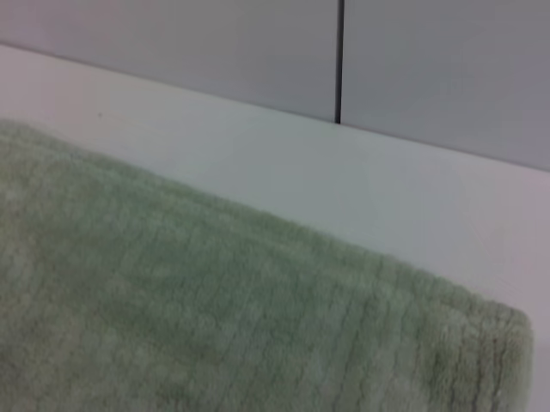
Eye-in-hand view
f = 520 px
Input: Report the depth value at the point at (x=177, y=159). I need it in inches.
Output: roughly 11.2 in
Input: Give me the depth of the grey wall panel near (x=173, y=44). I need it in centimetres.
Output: roughly 30.2 cm
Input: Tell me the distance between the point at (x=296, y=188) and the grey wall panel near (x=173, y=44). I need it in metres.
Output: roughly 0.115 m
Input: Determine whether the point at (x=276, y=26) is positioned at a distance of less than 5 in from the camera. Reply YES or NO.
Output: NO
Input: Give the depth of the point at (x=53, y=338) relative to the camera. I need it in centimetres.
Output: roughly 22.4 cm
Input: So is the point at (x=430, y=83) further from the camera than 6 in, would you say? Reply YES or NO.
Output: YES
